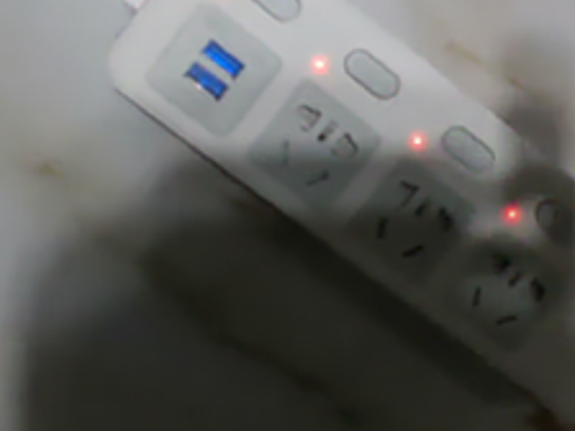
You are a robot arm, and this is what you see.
The range from the camera to the strip located at column 394, row 185 is 39 centimetres.
The z-distance from the camera to pixel column 496, row 406 is 44 centimetres.
From where the picture was taken, pixel column 332, row 342 is about 43 centimetres away.
In camera coordinates, pixel column 186, row 134 has a depth of 38 centimetres.
Along the camera's viewing axis, pixel column 558, row 44 is 41 centimetres out.
